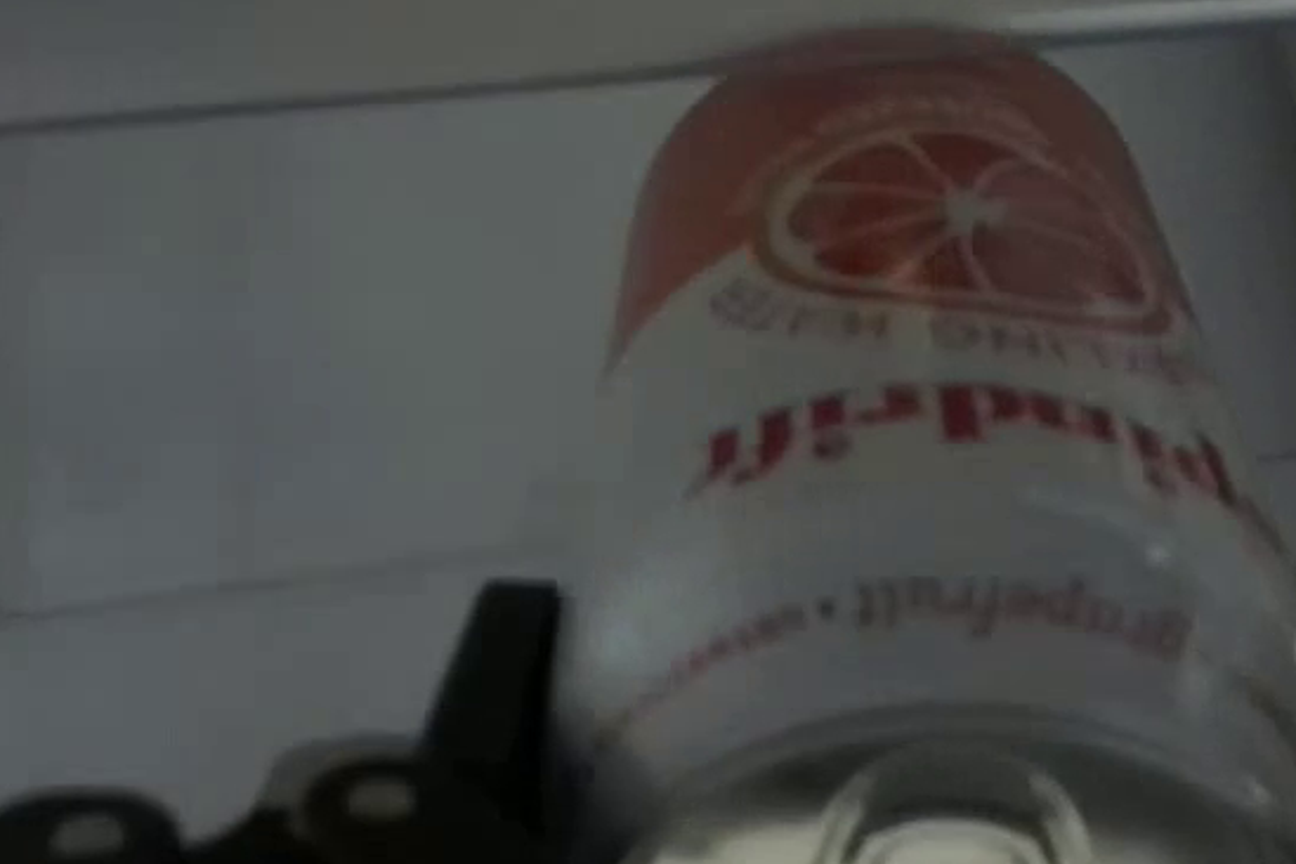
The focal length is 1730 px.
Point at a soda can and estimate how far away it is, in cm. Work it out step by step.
Position in the image: (945, 520)
Endpoints: (579, 540), (1278, 540)
Span in pixels = 1278 − 579 = 699 px
Actual span ≈ 5.7 cm
Depth = focal length × actual span / span in pixels = 1730 × 5.7 / 699 = 14.1 cm
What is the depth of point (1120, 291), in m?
0.159
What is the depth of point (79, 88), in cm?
17.4
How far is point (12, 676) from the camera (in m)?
0.270
